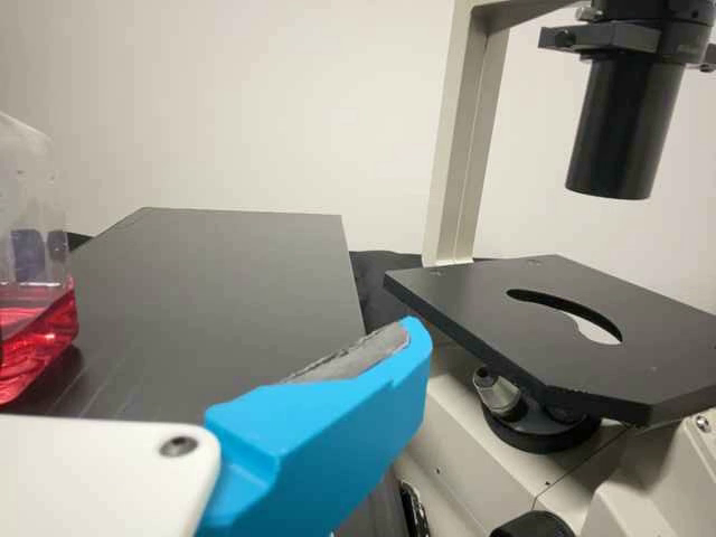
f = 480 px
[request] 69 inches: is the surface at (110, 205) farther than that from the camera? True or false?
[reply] false
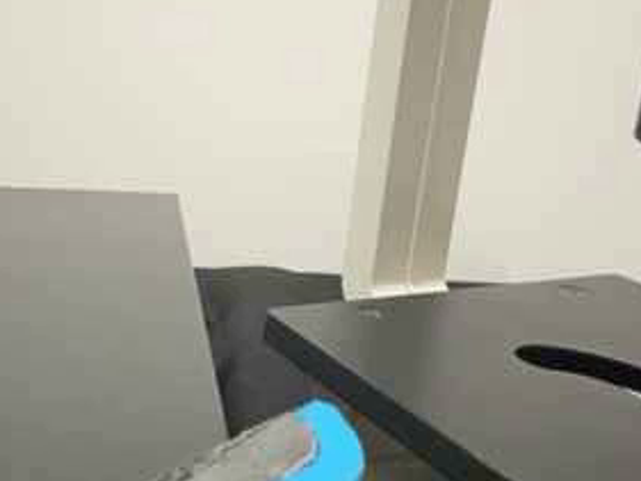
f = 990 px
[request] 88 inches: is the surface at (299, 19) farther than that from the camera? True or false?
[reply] false
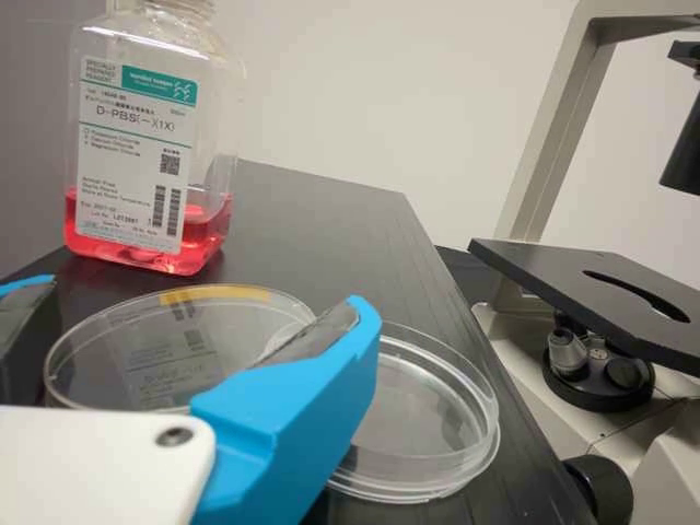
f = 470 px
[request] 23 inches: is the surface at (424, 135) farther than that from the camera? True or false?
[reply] true
